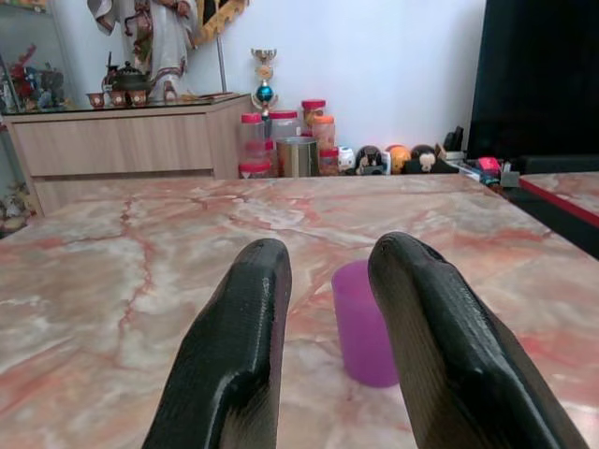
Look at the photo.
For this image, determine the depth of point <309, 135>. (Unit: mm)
about 1546 mm
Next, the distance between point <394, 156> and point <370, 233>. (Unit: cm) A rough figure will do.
about 100 cm
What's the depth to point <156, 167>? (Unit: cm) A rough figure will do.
about 109 cm
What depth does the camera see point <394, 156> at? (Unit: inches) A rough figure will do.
about 60 in
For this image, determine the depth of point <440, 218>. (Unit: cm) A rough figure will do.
about 65 cm
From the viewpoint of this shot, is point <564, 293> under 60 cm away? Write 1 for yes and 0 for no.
1
